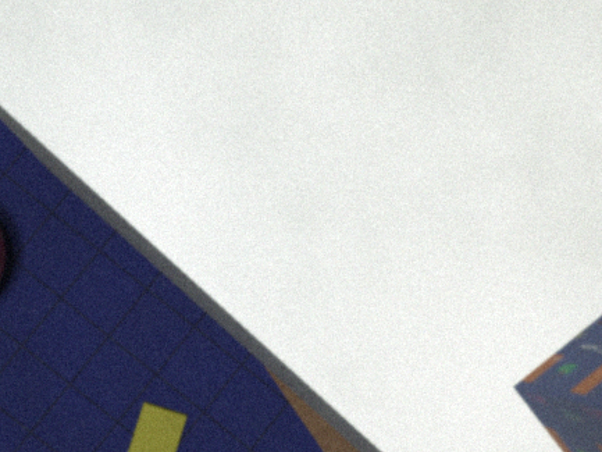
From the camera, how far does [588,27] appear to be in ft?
1.302

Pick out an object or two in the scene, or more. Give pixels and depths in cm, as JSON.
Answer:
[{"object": "block", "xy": [156, 437], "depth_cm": 76.4}]

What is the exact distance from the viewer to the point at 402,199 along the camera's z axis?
38.7cm

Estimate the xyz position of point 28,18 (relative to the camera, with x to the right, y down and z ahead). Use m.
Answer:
(-0.085, -0.064, 0.379)

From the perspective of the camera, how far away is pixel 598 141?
395 mm

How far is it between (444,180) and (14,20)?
143 mm

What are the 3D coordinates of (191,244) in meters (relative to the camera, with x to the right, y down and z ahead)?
(-0.034, 0.006, 0.379)

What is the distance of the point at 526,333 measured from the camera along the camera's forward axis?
388 mm

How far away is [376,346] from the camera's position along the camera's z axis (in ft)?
1.257

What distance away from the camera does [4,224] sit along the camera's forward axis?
2.552 ft

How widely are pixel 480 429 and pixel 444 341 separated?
0.030 m

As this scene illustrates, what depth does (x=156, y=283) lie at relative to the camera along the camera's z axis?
2.575 feet

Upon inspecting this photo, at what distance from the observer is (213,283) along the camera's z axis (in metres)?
0.379

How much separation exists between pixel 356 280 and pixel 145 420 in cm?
41.1
